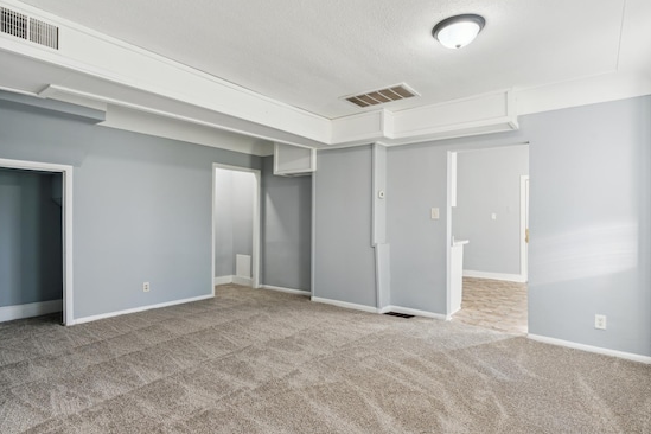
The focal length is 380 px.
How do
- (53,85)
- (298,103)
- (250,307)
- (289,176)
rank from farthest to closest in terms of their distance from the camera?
1. (289,176)
2. (250,307)
3. (298,103)
4. (53,85)

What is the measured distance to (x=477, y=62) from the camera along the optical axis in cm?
321

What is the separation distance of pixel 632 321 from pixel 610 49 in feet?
7.55

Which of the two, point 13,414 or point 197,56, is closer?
point 13,414

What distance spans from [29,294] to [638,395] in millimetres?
6182

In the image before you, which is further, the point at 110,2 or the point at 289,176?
the point at 289,176

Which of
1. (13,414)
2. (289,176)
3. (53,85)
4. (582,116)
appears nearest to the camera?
(13,414)

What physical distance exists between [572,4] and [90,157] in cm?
478

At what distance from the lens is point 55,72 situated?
2.73m

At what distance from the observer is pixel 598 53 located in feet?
9.99

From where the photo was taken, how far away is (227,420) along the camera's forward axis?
2304 millimetres

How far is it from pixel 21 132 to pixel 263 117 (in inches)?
95.1

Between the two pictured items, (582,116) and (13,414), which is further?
(582,116)

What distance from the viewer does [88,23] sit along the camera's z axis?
2.63 metres

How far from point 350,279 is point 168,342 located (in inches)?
94.7

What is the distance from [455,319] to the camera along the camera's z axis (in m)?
4.64

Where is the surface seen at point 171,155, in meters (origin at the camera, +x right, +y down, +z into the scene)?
(-2.11, -0.83, 5.28)

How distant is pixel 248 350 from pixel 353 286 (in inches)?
79.0

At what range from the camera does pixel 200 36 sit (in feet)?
9.16

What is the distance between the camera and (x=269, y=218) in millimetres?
6563

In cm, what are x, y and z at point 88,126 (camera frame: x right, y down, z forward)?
(-264, -101, 430)

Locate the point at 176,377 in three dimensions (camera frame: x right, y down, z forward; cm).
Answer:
(-113, 122, 290)

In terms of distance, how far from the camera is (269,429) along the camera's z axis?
7.24ft
